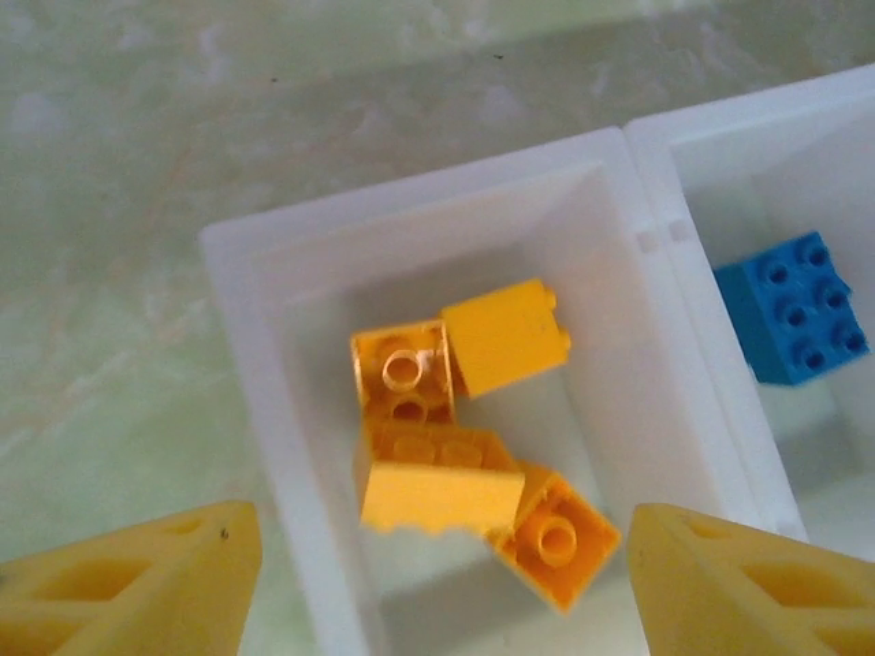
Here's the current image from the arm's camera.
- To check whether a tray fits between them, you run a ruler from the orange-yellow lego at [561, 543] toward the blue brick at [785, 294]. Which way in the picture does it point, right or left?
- Right.
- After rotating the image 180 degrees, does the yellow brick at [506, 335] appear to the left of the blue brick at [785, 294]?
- No.
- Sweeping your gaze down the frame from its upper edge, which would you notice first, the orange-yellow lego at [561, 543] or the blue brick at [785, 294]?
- The blue brick.
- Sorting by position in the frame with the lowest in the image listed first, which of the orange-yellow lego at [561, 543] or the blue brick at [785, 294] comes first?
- The orange-yellow lego.
